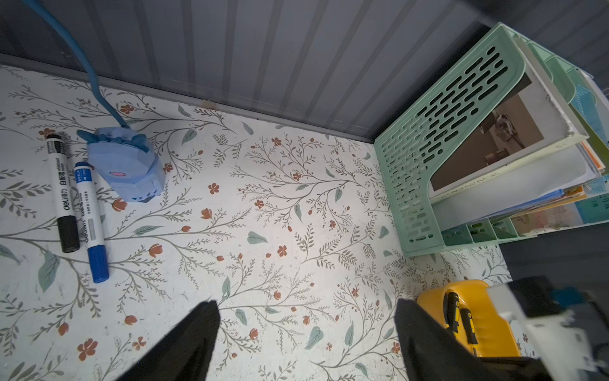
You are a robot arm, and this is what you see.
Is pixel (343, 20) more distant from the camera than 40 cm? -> Nope.
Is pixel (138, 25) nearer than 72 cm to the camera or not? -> Yep.
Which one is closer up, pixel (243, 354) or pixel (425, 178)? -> Pixel (243, 354).
